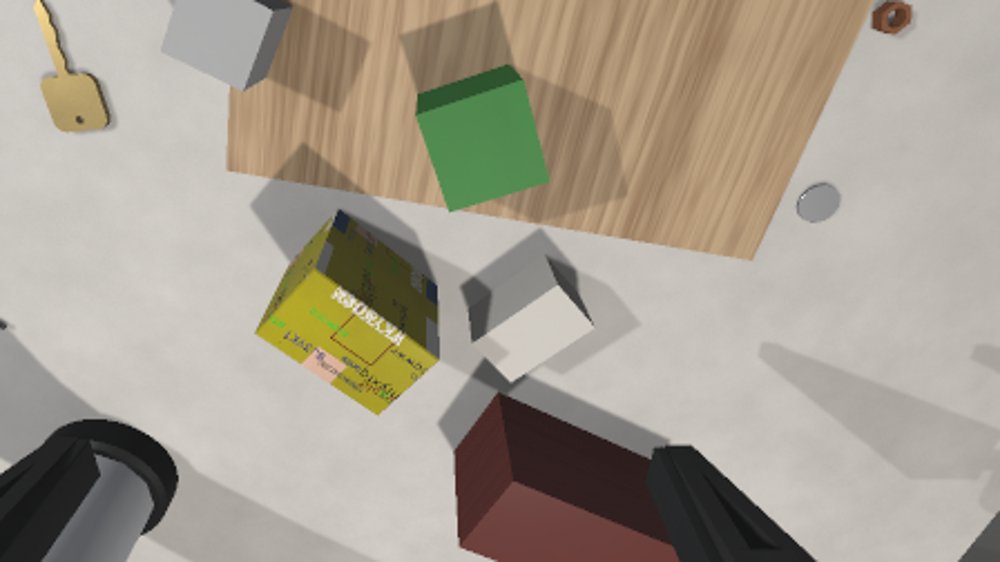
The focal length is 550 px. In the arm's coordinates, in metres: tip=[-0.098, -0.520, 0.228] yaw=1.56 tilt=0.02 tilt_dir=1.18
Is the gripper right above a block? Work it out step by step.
Block: at (224, 27)
Going straight down, the gripper lands at: (410, 134)
Gap right in the image ≈ -0.074 m
Gap up in the image ≈ 0.053 m
Image right, in the arm's axes = (cos(yaw), sin(yaw)) = (cos(1.56), sin(1.56)) = (0.011, 1.000)
Image up, in the arm's axes = (-sin(yaw), cos(yaw)) = (-1.000, 0.011)
Move = gap right × image right + gap up × image up = -0.074 × (0.011, 1.000) + 0.053 × (-1.000, 0.011) = (-0.054, -0.073) m
Target = tip + move = (-0.098, -0.520) + (-0.054, -0.073) = (-0.152, -0.593) m
Length of the move = √((-0.054)² + (-0.073)²) = 0.091 m
Lined up (within 0.02 m)? 0.091 ≥ 0.02, so no
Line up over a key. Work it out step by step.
Key: at (68, 85)
Going straight down, the gripper lands at: (410, 134)
Gap right in the image ≈ -0.164 m
Gap up in the image ≈ 0.024 m
Image right, in the arm's axes = (cos(yaw), sin(yaw)) = (cos(1.56), sin(1.56)) = (0.011, 1.000)
Image up, in the arm's axes = (-sin(yaw), cos(yaw)) = (-1.000, 0.011)
Move = gap right × image right + gap up × image up = -0.164 × (0.011, 1.000) + 0.024 × (-1.000, 0.011) = (-0.026, -0.164) m
Target = tip + move = (-0.098, -0.520) + (-0.026, -0.164) = (-0.124, -0.684) m
Length of the move = √((-0.026)² + (-0.164)²) = 0.166 m
Lined up before moving (within 0.02 m)? 0.166 ≥ 0.02, so no
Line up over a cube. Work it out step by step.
Cube: at (481, 137)
Going straight down, the gripper lands at: (410, 134)
Gap right in the image ≈ 0.032 m
Gap up in the image ≈ 0.011 m
Image right, in the arm's axes = (cos(yaw), sin(yaw)) = (cos(1.56), sin(1.56)) = (0.011, 1.000)
Image up, in the arm's axes = (-sin(yaw), cos(yaw)) = (-1.000, 0.011)
Move = gap right × image right + gap up × image up = 0.032 × (0.011, 1.000) + 0.011 × (-1.000, 0.011) = (-0.011, 0.032) m
Target = tip + move = (-0.098, -0.520) + (-0.011, 0.032) = (-0.109, -0.488) m
Length of the move = √((-0.011)² + 0.032²) = 0.034 m
Lined up before moving (within 0.02 m)? 0.034 ≥ 0.02, so no
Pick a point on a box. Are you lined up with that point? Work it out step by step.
Box: at (356, 315)
Going straight down, the gripper lands at: (410, 134)
Gap right in the image ≈ -0.022 m
Gap up in the image ≈ -0.063 m
Image right, in the arm's axes = (cos(yaw), sin(yaw)) = (cos(1.56), sin(1.56)) = (0.011, 1.000)
Image up, in the arm's axes = (-sin(yaw), cos(yaw)) = (-1.000, 0.011)
Move = gap right × image right + gap up × image up = -0.022 × (0.011, 1.000) + (-0.063) × (-1.000, 0.011) = (0.063, -0.023) m
Target = tip + move = (-0.098, -0.520) + (0.063, -0.023) = (-0.035, -0.543) m
Length of the move = √(0.063² + (-0.023)²) = 0.067 m
Lined up (within 0.02 m)? 0.067 ≥ 0.02, so no
